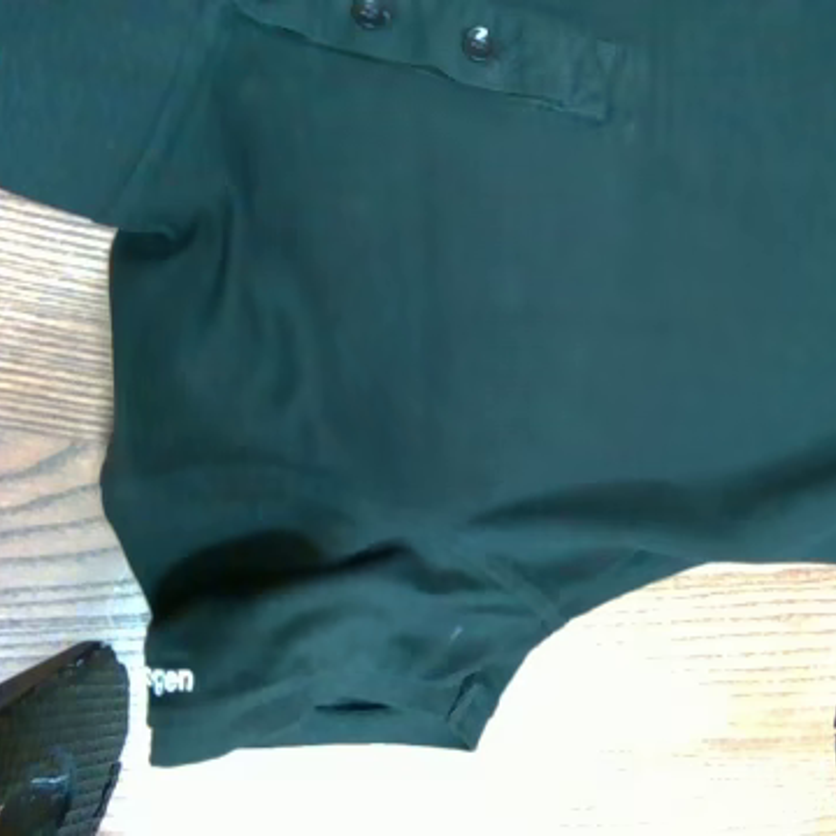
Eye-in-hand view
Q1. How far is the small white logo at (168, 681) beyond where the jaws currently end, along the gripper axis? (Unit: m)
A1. 0.134m.

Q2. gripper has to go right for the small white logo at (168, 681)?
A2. No.

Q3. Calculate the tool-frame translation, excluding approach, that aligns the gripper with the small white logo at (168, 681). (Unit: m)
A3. Left by 0.117m, down by 0.135m.

